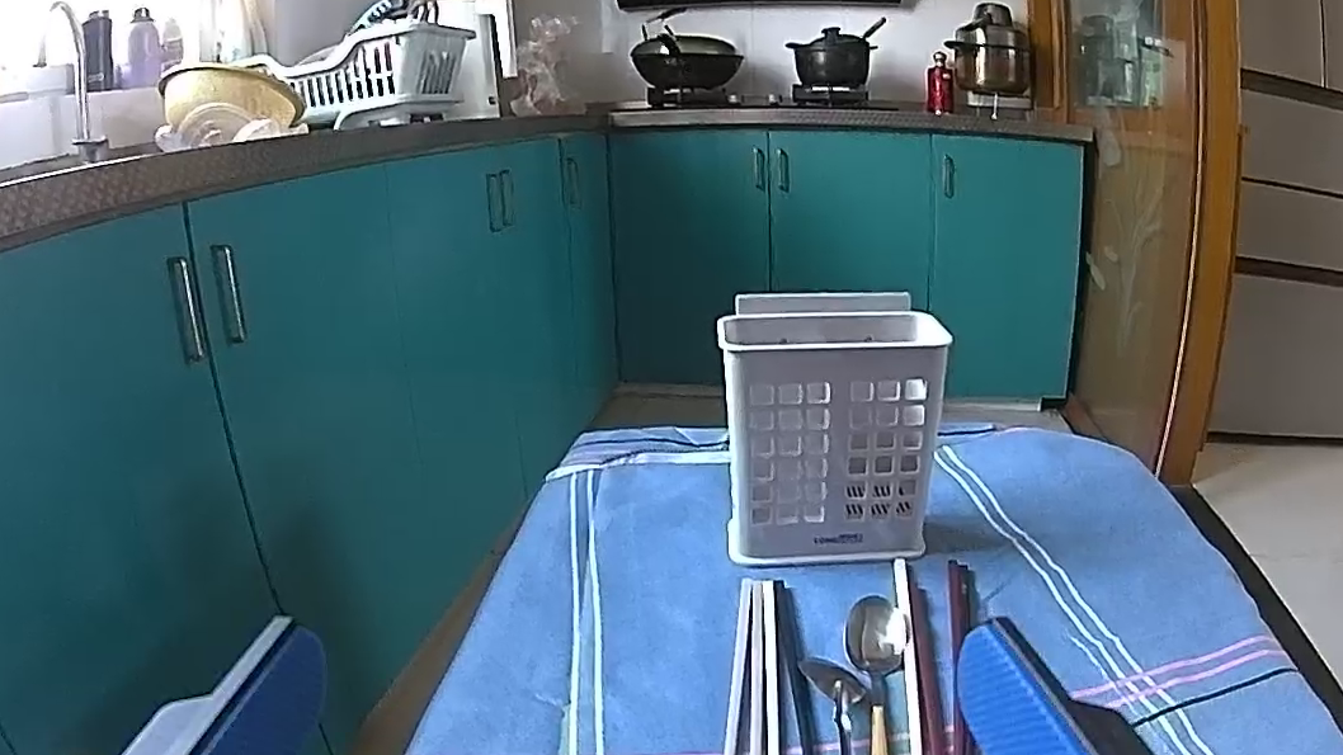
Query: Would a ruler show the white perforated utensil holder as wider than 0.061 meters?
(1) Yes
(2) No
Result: (1) Yes
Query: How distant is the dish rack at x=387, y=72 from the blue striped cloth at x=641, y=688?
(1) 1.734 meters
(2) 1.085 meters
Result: (2) 1.085 meters
